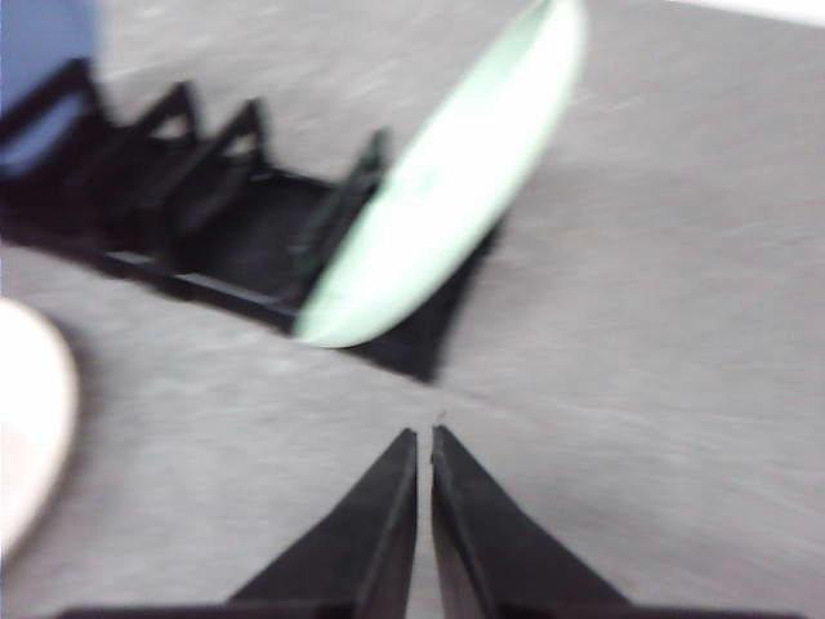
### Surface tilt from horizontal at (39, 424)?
5 degrees

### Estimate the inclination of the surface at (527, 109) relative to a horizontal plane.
69 degrees

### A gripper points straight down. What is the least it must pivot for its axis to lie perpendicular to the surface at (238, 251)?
1 degree

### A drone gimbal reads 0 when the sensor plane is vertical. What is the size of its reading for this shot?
54 degrees

